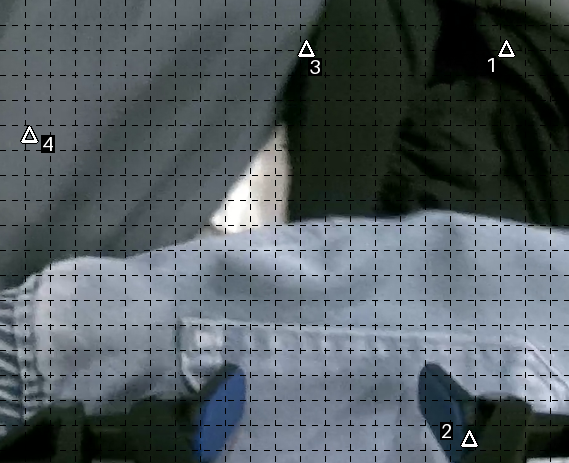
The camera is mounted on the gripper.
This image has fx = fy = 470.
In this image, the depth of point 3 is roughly 20.7 centimetres.
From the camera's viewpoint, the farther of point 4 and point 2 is point 4.
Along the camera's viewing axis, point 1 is 19.2 centimetres out.
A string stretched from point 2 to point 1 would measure 17.8 centimetres.
